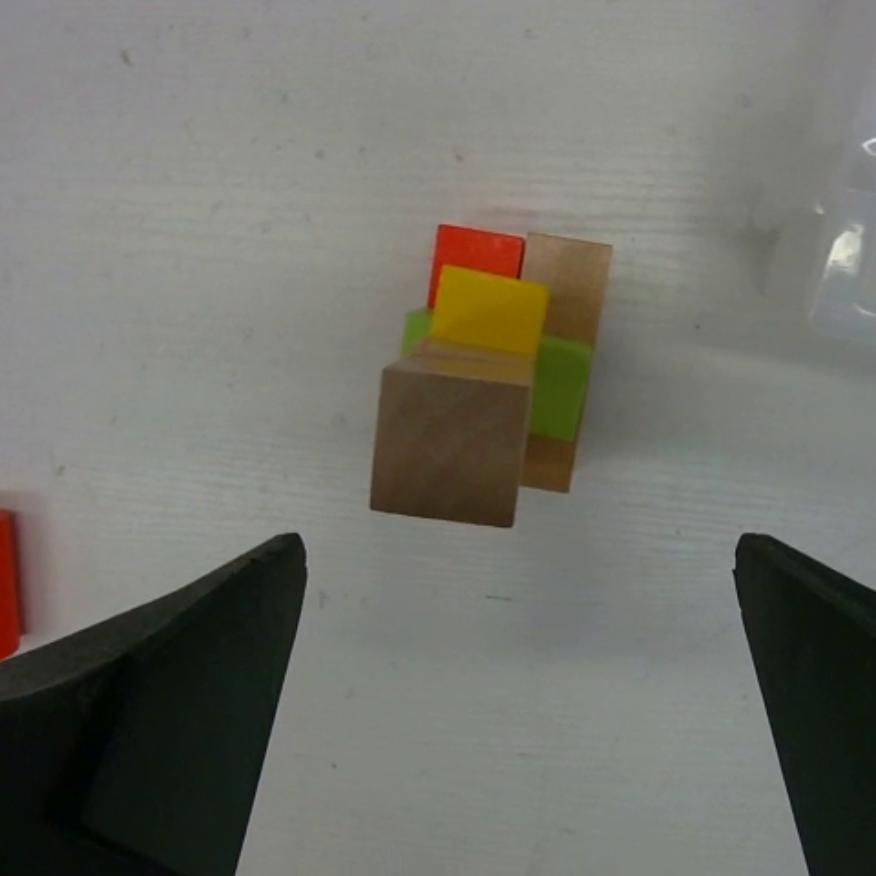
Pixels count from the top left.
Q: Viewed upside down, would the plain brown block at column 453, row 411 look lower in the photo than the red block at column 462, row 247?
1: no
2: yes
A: 1
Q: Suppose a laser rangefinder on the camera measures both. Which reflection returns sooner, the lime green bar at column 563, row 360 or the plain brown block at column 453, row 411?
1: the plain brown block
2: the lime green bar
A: 1
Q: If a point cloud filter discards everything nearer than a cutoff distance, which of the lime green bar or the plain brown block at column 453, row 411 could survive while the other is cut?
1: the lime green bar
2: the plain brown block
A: 1
